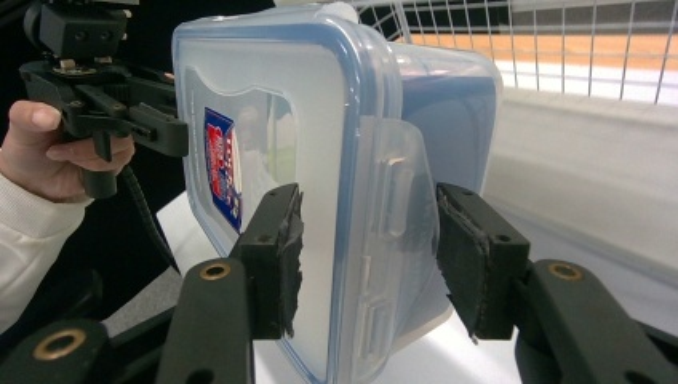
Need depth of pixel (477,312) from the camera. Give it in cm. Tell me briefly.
7.6 cm or so.
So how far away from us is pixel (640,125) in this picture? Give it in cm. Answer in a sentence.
It's 29.4 cm away.
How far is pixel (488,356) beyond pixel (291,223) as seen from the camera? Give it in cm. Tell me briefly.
Something like 15.3 cm.
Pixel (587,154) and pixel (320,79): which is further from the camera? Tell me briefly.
Pixel (587,154).
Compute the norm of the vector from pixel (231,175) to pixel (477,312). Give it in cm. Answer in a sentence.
That's roughly 15.3 cm.
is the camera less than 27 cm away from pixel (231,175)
yes
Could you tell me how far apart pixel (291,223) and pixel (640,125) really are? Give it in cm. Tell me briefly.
Roughly 34.6 cm.
